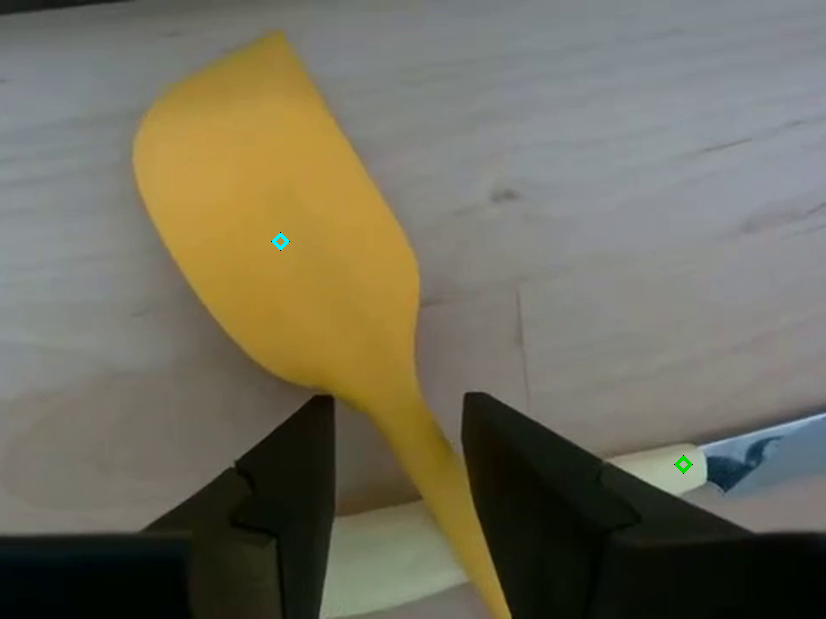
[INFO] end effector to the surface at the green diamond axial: 0.7 inches
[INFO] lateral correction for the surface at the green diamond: Right
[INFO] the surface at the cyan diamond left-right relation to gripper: Left
